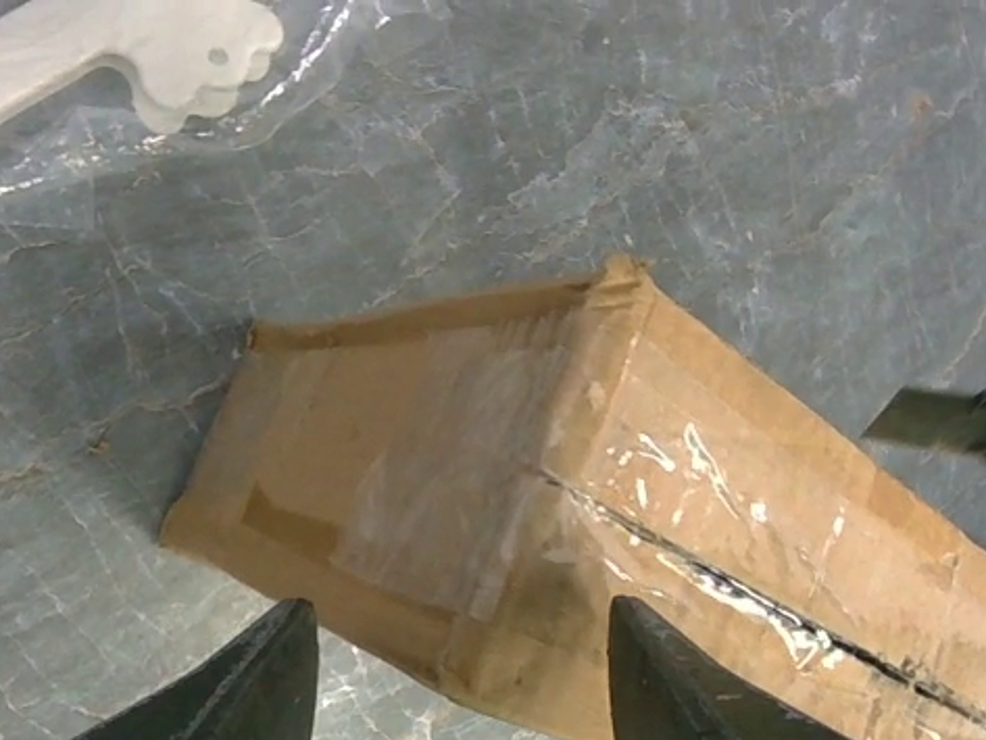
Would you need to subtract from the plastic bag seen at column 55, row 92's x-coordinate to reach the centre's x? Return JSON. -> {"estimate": "no"}
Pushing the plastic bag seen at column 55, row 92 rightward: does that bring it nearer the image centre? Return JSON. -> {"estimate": "yes"}
